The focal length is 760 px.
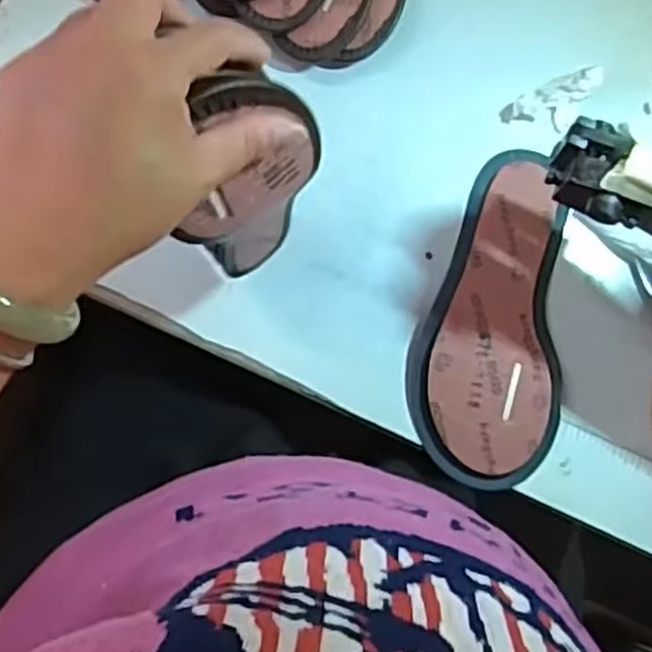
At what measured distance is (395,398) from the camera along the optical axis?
593 mm

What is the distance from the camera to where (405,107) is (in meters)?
0.62

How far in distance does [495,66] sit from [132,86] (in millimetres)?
424

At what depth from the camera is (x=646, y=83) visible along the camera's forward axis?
0.61 meters

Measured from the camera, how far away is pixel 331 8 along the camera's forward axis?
0.59 m

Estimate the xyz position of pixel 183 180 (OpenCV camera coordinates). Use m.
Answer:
(-0.057, -0.059, 0.305)

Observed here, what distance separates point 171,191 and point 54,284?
0.06 meters

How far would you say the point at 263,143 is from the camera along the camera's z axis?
33.5cm

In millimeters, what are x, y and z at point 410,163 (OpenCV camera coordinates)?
(69, -133, 611)

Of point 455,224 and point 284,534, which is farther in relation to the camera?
point 455,224

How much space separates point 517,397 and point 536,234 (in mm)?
128

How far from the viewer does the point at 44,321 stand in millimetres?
298

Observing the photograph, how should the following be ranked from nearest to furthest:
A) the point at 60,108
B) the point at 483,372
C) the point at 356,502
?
the point at 60,108 < the point at 356,502 < the point at 483,372

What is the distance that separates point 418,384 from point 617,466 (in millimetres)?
163

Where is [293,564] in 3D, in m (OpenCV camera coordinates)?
(-0.011, 0.087, 0.292)

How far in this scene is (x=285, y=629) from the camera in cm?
23.2

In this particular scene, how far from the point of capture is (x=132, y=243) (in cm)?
30.1

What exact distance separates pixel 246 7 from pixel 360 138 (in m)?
0.14

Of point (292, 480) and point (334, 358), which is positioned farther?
point (334, 358)

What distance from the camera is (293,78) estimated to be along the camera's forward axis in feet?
2.00

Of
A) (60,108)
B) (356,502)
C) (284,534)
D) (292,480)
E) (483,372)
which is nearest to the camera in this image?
(60,108)

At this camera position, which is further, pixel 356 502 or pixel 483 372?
pixel 483 372

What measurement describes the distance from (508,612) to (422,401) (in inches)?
10.98
